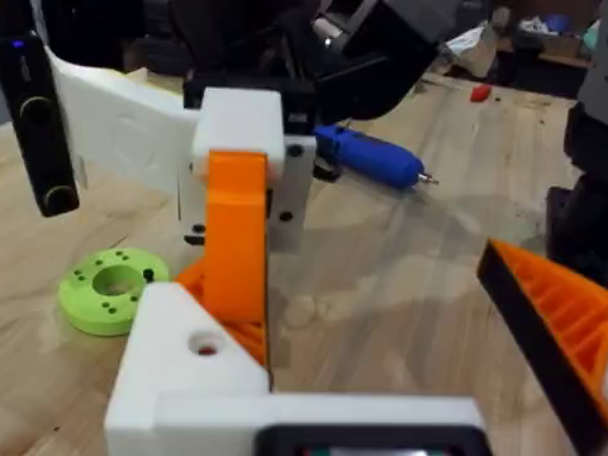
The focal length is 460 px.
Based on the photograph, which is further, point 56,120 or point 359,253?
point 359,253

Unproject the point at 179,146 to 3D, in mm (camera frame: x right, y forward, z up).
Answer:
(-66, 238, 43)

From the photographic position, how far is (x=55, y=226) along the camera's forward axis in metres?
0.447

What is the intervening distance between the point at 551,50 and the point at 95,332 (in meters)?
2.003

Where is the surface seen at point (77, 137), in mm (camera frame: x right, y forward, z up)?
(-137, 269, 55)

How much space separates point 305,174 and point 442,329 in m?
0.227

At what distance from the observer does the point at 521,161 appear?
2.168ft

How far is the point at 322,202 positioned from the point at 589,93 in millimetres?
263

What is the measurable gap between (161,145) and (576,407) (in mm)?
210

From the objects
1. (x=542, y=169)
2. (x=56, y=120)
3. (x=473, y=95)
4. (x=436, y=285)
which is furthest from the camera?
(x=473, y=95)

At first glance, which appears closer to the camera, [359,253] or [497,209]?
[359,253]

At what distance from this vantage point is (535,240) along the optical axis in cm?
50.8

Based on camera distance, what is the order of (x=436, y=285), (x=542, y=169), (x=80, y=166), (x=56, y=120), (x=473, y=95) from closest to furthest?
(x=56, y=120) → (x=80, y=166) → (x=436, y=285) → (x=542, y=169) → (x=473, y=95)

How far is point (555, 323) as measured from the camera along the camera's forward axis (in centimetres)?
13.5

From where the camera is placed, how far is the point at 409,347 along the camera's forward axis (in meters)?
0.370

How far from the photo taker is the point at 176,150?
0.241m

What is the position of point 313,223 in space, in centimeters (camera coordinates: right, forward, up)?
(0.9, 49.5, 0.5)

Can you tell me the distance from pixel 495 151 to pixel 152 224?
490 mm

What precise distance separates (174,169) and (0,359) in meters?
0.208

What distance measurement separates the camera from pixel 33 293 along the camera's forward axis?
0.372 m

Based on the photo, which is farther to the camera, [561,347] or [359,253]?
[359,253]

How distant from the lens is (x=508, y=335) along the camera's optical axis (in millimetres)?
392

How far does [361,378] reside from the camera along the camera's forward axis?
341mm
